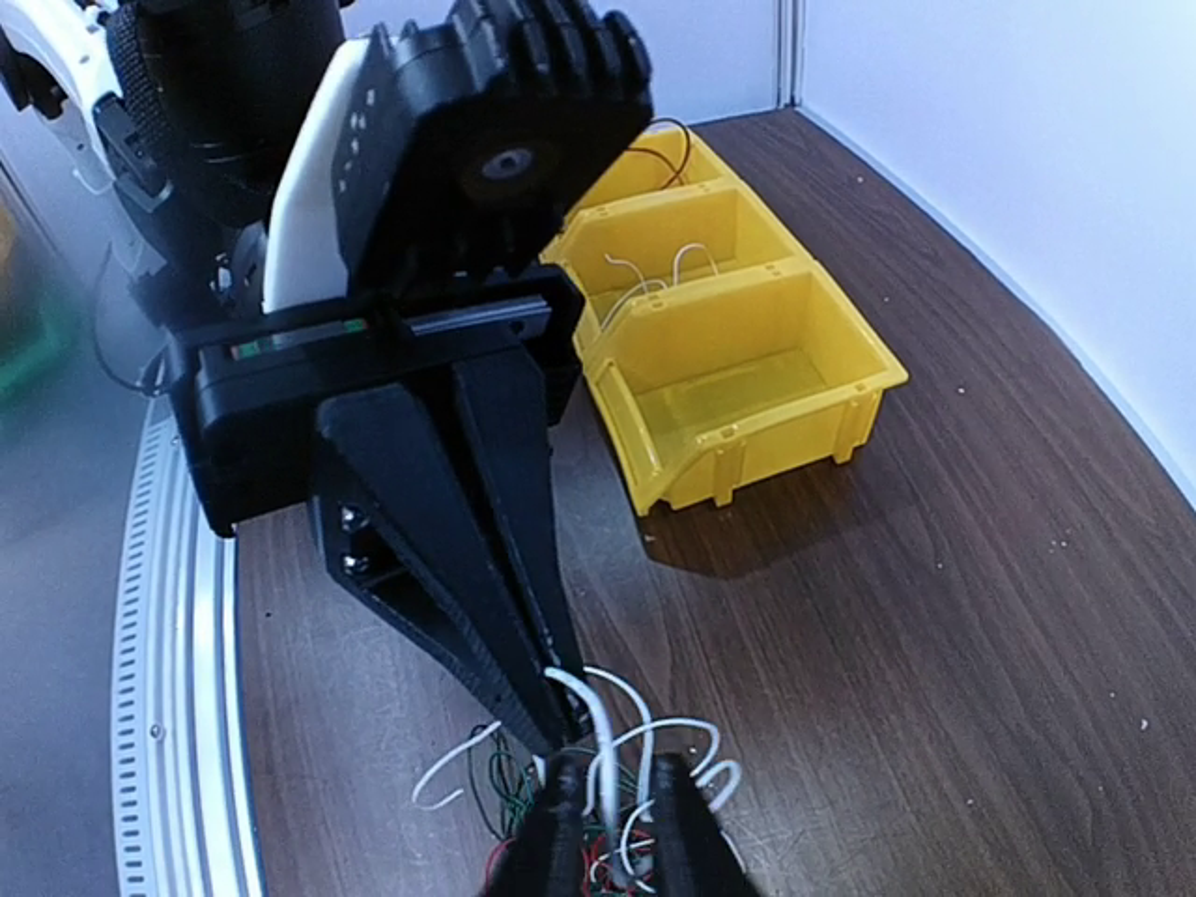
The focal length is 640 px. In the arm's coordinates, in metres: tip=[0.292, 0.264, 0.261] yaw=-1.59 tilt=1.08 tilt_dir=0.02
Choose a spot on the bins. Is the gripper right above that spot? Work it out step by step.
Bins: at (748, 384)
Going straight down, the gripper lands at: (654, 843)
Error right in the image ≈ 0.082 m
Error up in the image ≈ 0.306 m
Image right, in the arm's axes = (cos(yaw), sin(yaw)) = (cos(-1.59), sin(-1.59)) = (-0.019, -1.000)
Image up, in the arm's axes = (-sin(yaw), cos(yaw)) = (1.000, -0.019)
Move = error right · image right + error up · image up = 0.082 · (-0.019, -1.000) + 0.306 · (1.000, -0.019) = (0.304, -0.088) m
Target = tip + move = (0.292, 0.264) + (0.304, -0.088) = (0.596, 0.176) m
Distance to move = √(0.304² + (-0.088)²) = 0.316 m
Lined up (within 0.02 m)? 0.316 ≥ 0.02, so no
